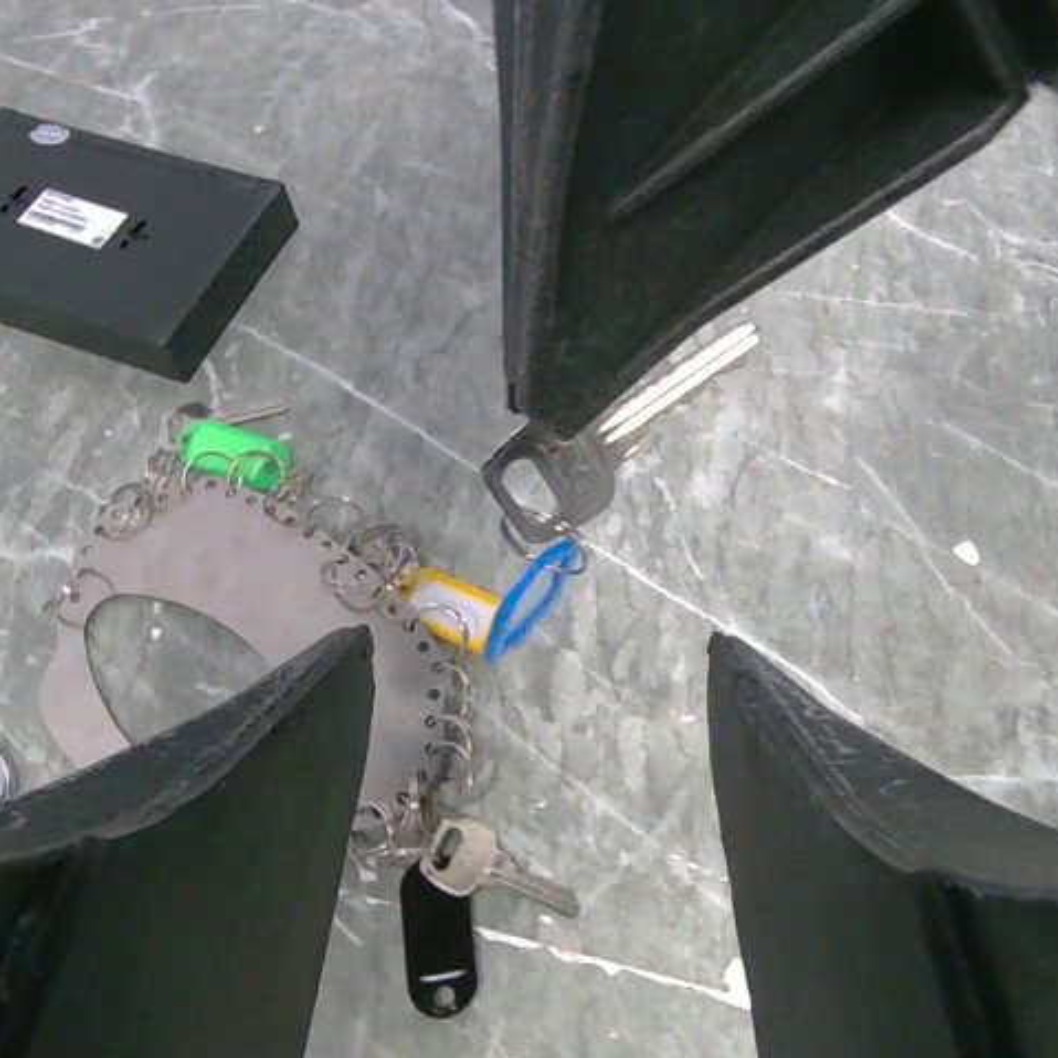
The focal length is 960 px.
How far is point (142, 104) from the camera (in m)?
0.492
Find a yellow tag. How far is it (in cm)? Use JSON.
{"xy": [445, 597], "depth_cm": 35.2}
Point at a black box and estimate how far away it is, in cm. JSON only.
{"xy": [80, 237], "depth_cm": 41.4}
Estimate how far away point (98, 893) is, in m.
0.064
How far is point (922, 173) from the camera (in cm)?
12.5
